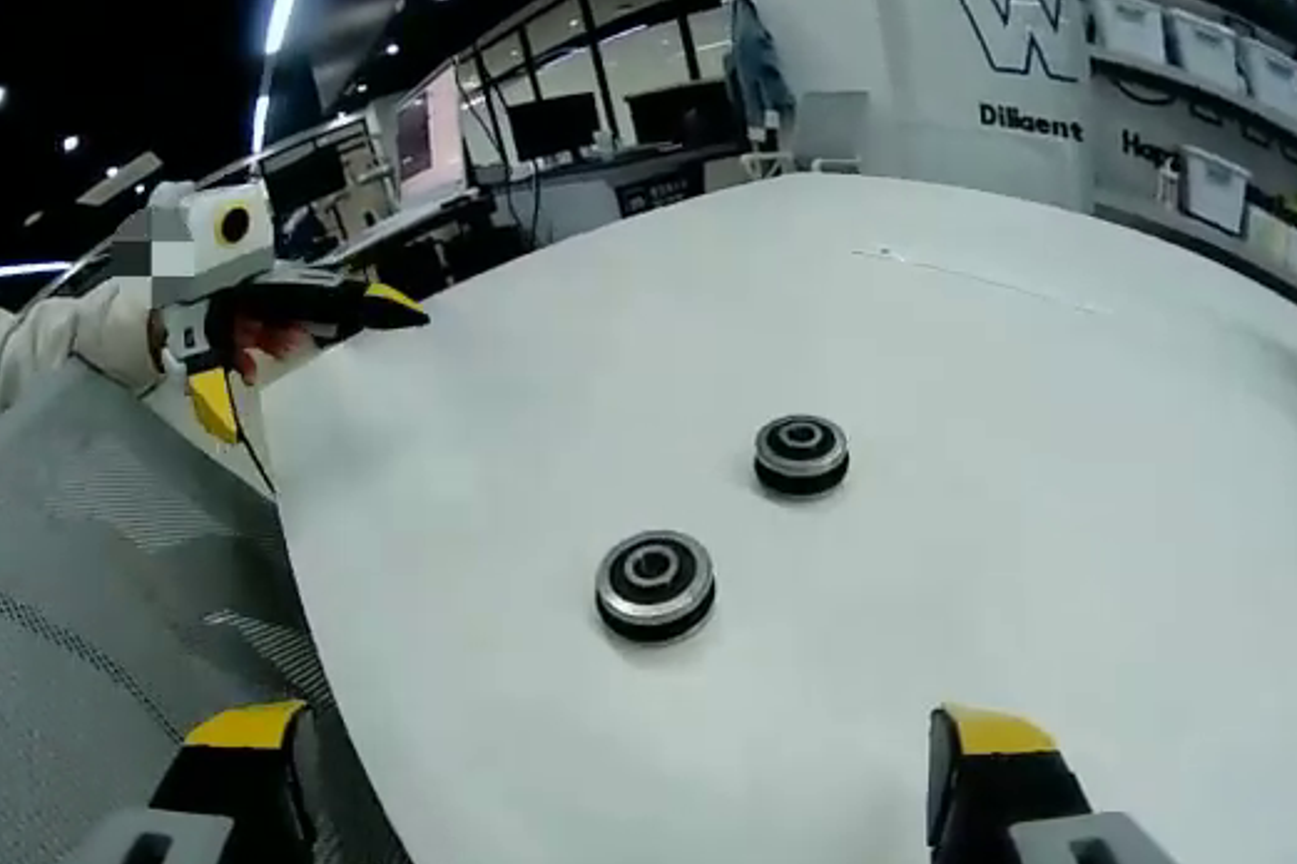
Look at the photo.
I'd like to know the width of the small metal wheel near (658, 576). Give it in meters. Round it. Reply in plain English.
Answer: Around 0.04 m, I'd say.
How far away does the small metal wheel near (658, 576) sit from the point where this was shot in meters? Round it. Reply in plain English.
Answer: 0.18 m from the camera.
